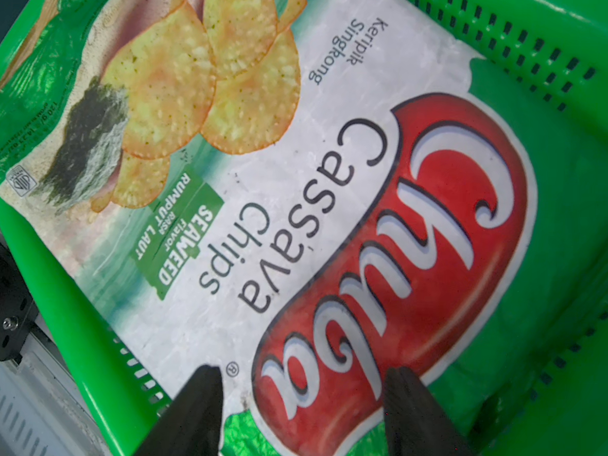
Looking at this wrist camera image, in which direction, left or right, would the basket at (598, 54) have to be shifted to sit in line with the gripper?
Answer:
left
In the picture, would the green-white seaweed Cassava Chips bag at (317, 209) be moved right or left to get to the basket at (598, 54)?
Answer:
right
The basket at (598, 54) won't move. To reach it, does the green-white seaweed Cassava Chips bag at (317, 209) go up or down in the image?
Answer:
up
